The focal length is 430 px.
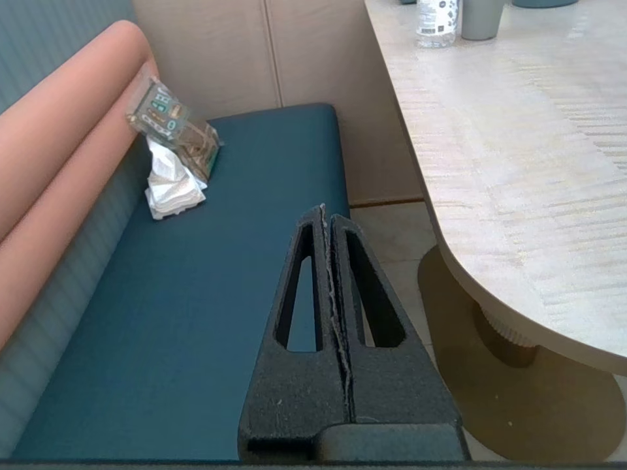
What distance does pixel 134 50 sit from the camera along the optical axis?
102.7cm

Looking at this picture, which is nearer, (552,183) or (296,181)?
(552,183)

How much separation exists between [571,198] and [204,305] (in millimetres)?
575

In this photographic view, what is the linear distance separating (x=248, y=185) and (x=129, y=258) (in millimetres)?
328

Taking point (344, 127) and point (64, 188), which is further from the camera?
point (344, 127)

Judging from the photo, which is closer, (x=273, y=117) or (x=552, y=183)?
(x=552, y=183)

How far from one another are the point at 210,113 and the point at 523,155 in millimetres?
1166

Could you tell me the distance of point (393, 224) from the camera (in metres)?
1.59

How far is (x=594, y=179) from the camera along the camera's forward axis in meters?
0.44

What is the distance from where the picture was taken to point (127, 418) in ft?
1.96

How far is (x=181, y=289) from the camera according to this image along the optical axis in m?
0.79

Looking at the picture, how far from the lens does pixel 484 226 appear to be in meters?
0.40

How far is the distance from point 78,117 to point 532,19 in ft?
2.87

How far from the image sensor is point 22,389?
60.3cm

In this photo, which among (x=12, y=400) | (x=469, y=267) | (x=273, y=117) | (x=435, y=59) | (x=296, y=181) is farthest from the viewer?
(x=273, y=117)

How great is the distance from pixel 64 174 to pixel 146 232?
25.4 centimetres

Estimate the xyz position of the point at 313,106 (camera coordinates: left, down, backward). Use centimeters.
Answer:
(0.4, -40.9, -135.9)

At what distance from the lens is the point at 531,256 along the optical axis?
14.39 inches

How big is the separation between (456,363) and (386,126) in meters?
0.82

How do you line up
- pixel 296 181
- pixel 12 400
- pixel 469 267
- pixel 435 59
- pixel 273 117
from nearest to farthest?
pixel 469 267
pixel 12 400
pixel 435 59
pixel 296 181
pixel 273 117

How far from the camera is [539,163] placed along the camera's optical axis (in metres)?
0.47

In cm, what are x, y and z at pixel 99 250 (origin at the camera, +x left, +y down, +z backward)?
(44.4, 3.2, -85.1)

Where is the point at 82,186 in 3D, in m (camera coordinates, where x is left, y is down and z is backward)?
(0.416, -0.088, -0.738)
